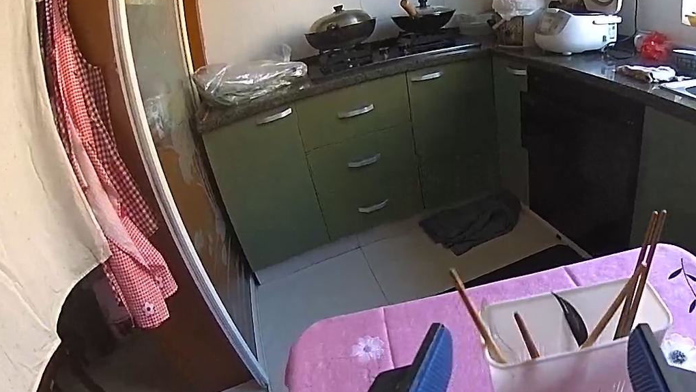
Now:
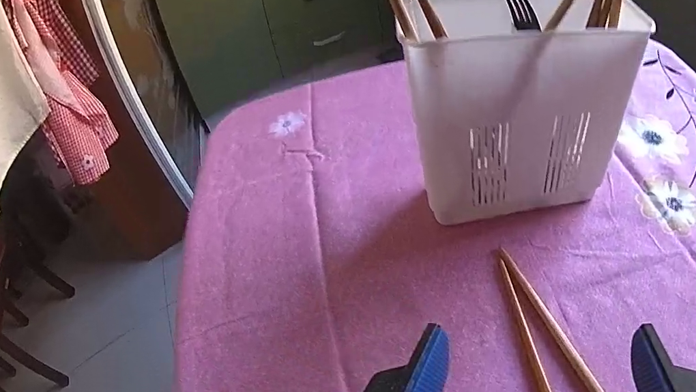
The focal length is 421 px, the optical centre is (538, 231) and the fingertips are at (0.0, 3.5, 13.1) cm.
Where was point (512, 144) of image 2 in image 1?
out of view
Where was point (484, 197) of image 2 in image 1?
out of view
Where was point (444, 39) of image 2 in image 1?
[521, 362]
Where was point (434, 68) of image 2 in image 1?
[512, 377]
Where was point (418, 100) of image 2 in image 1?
out of view
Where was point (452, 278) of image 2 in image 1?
out of view
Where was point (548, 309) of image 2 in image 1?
out of view
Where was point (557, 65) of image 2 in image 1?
[600, 361]
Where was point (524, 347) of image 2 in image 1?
out of view
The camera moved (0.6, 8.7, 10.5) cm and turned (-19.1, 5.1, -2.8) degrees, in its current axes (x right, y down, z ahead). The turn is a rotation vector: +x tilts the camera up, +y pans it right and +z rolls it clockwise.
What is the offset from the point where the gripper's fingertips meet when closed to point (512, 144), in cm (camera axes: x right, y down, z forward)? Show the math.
In image 1: out of view, so can't triangulate
Estimated depth: about 26.3 cm
Right of the camera = (x - centre x) * depth / focal length = (512 - 538) * 26.3 / 421 = -1.6 cm
Down from the camera = (y - centre y) * depth / focal length = (144 - 231) * 26.3 / 421 = -5.4 cm
Offset = (right, down, depth) - fingertips = (-1.6, -5.4, 26.3) - (0.0, 3.5, 13.1) = (-1.6, -8.9, 13.2) cm
Between the fingers? no
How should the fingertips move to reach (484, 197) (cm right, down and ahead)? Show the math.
In image 1: out of view, so can't triangulate
Estimated depth: about 29.9 cm
Right of the camera = (x - centre x) * depth / focal length = (484 - 538) * 29.9 / 421 = -3.8 cm
Down from the camera = (y - centre y) * depth / focal length = (197 - 231) * 29.9 / 421 = -2.4 cm
Offset = (right, down, depth) - fingertips = (-3.8, -2.4, 29.9) - (0.0, 3.5, 13.1) = (-3.8, -5.9, 16.8) cm
Between the fingers? no
